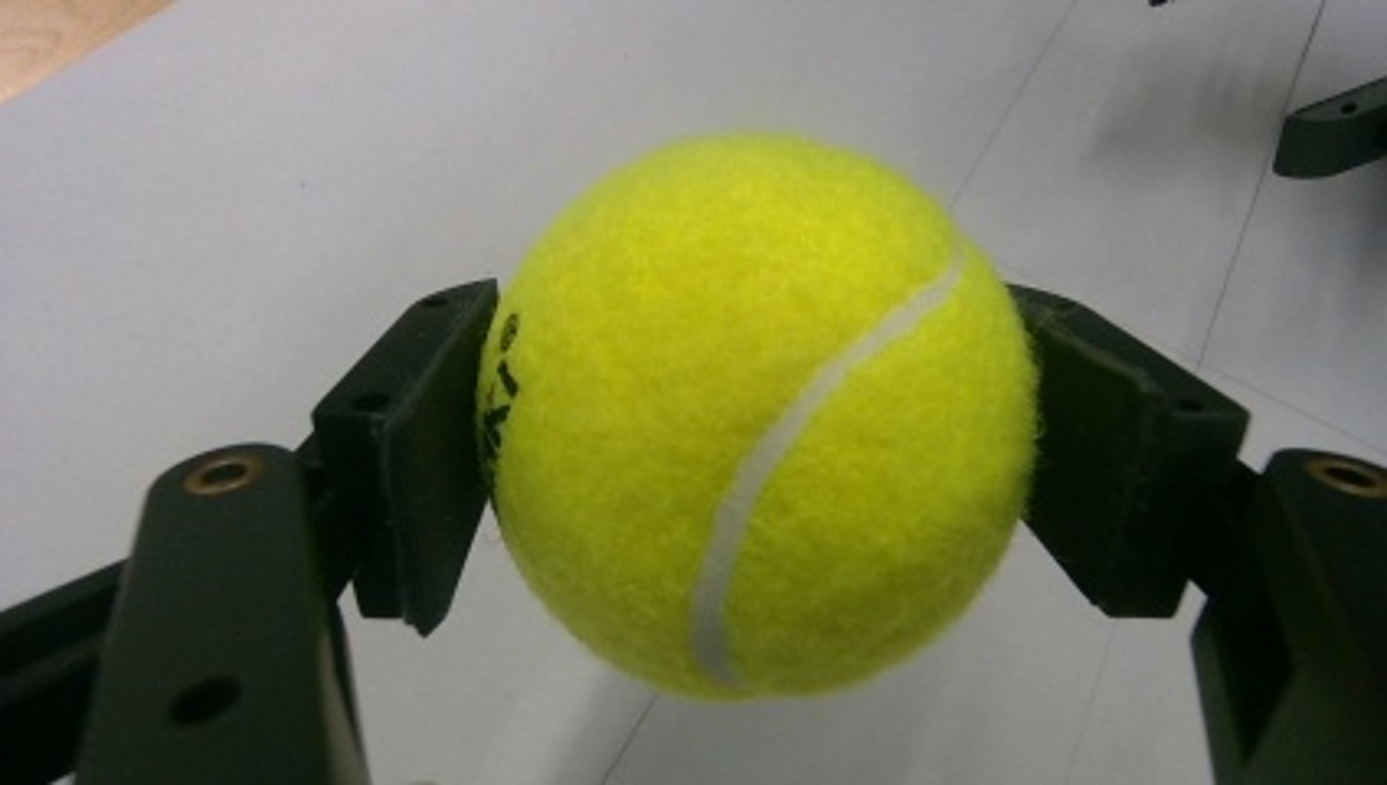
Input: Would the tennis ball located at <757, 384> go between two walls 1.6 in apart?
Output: No
